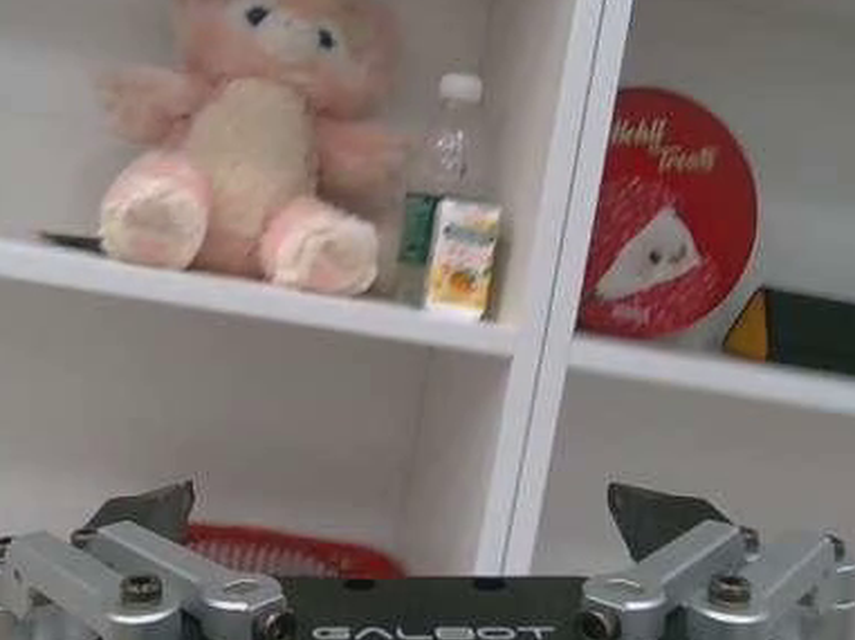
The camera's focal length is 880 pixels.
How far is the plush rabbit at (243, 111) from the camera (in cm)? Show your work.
Real span ≈ 22.1 cm
Edge pixels: (103, 89), (394, 135)
Apparent span = √((394 − 103)² + (135 − 89)²) = 295 px
Depth = focal length × real span ÷ apparent span = 880 × 22.1 ÷ 295 = 65.9 cm
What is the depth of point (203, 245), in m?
0.644
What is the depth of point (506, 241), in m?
0.624
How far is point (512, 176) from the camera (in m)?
0.633
